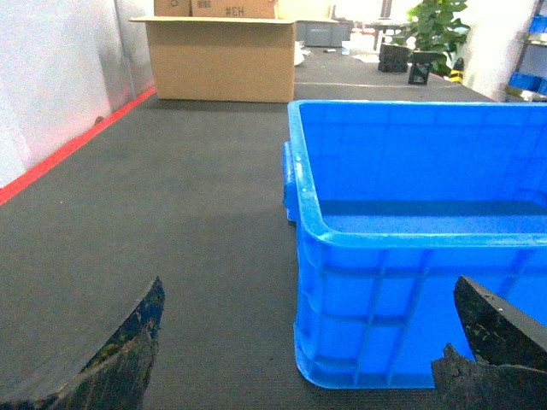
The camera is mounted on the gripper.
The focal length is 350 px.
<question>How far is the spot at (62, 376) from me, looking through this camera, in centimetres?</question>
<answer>6.8 centimetres</answer>
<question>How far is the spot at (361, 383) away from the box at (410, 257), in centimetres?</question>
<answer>13.9 centimetres</answer>
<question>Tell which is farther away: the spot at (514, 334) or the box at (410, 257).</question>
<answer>The box at (410, 257)</answer>
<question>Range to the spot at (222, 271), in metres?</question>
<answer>0.432 metres</answer>
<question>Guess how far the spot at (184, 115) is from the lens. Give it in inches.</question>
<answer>40.2 inches</answer>
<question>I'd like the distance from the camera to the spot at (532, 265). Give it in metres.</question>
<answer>0.228 metres</answer>
